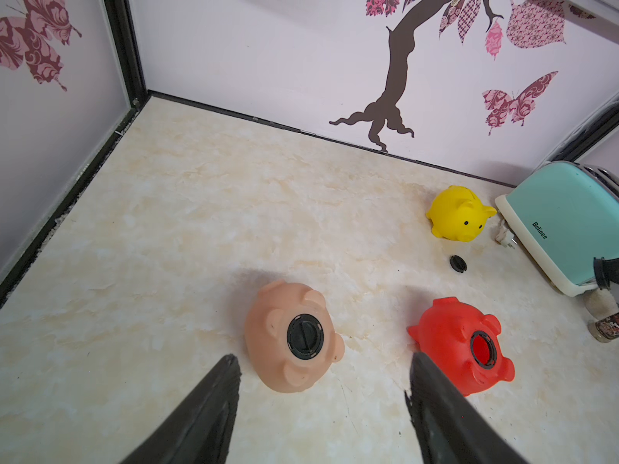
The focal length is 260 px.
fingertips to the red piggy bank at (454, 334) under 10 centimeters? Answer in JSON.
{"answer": false}
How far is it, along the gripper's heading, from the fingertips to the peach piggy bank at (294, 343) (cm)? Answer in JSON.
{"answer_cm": 13.1}
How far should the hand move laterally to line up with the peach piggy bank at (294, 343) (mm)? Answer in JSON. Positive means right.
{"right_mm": -29}
